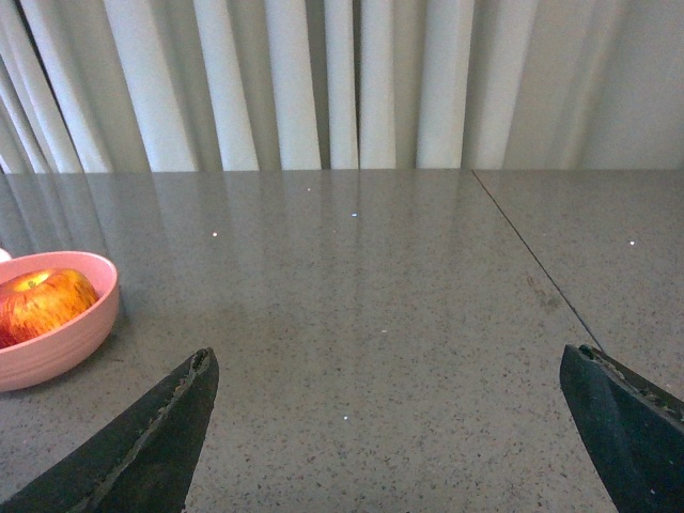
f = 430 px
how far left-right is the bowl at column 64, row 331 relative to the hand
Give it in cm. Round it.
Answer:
left 19
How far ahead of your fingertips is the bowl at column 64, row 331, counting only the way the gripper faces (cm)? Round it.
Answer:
14
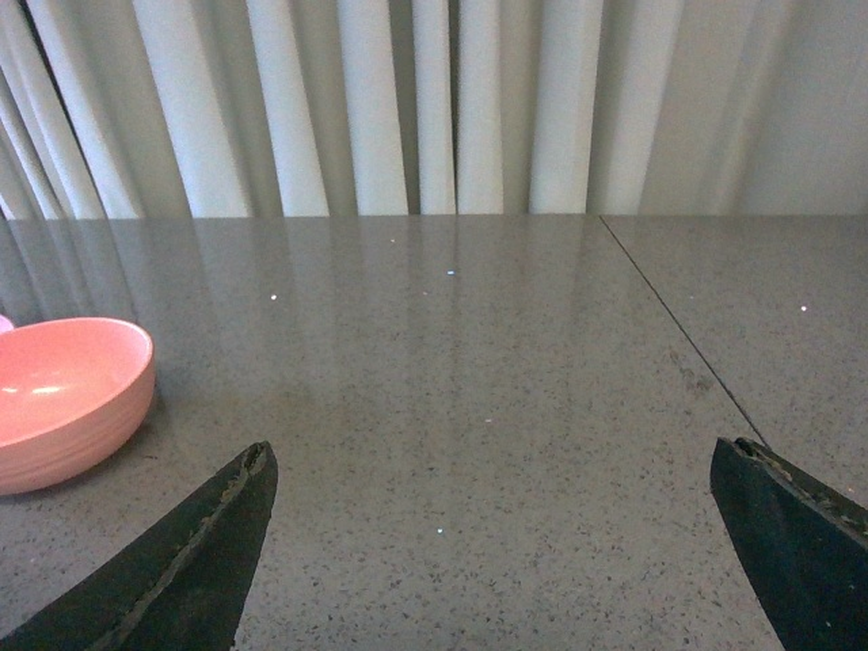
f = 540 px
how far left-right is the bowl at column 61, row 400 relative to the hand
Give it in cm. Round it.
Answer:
left 26
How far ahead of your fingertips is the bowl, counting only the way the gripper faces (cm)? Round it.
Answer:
22
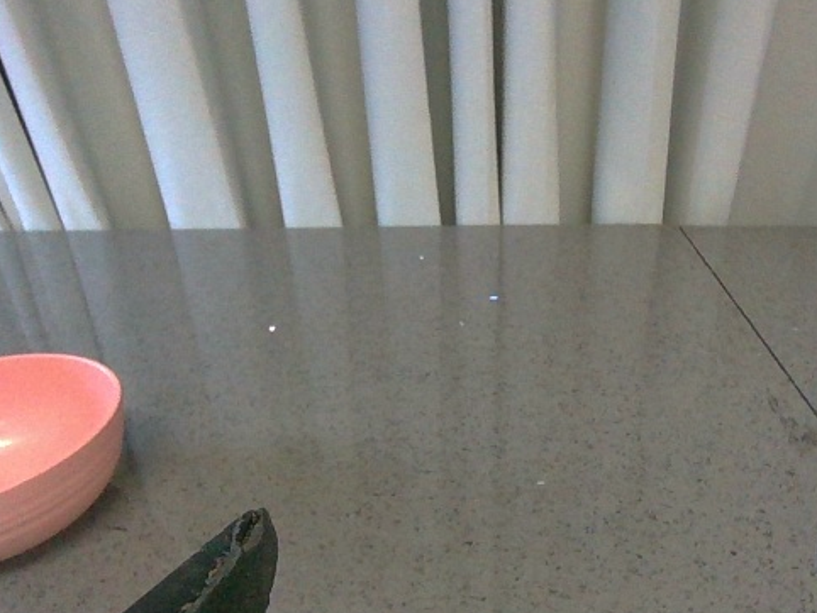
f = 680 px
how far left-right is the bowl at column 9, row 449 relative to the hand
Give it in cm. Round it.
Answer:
left 26
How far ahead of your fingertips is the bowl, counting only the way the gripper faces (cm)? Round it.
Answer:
22
